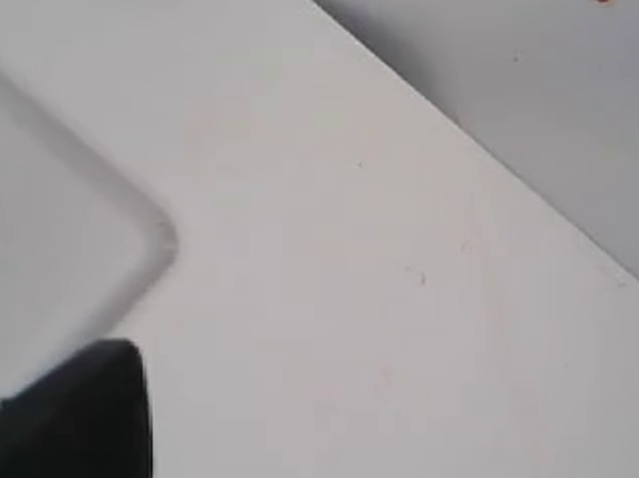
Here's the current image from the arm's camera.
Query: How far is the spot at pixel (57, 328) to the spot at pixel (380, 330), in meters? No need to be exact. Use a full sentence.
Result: The distance of the spot at pixel (57, 328) from the spot at pixel (380, 330) is about 0.18 meters.
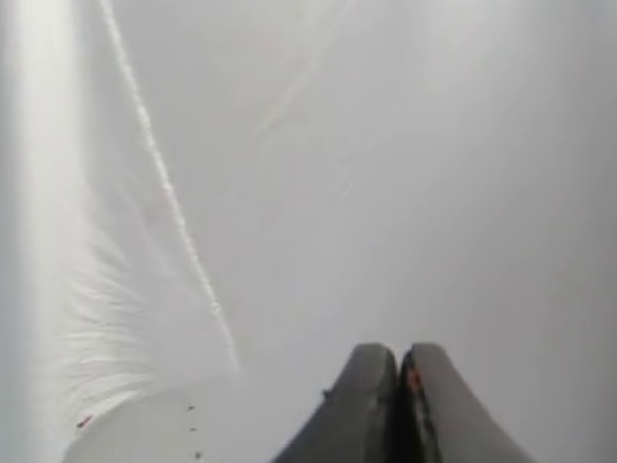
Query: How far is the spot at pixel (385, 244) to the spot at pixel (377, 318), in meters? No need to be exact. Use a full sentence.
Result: The distance of the spot at pixel (385, 244) from the spot at pixel (377, 318) is about 0.07 meters.
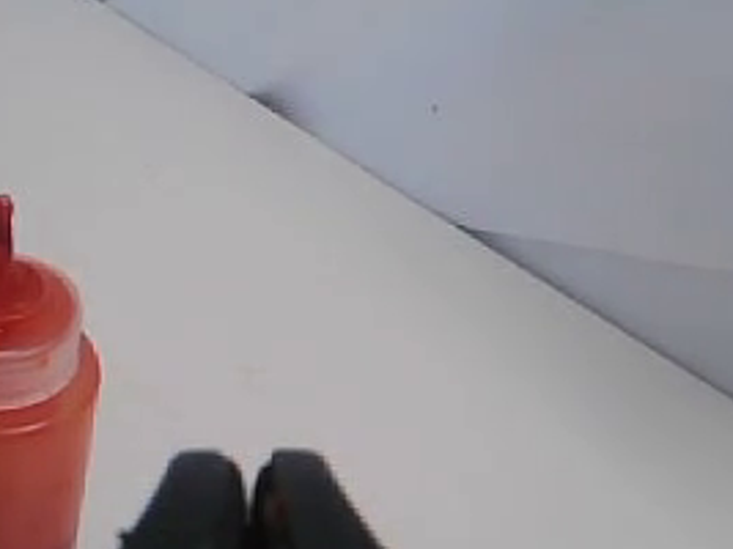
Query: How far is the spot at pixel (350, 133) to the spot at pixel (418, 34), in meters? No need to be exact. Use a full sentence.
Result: The distance of the spot at pixel (350, 133) from the spot at pixel (418, 34) is about 0.10 meters.
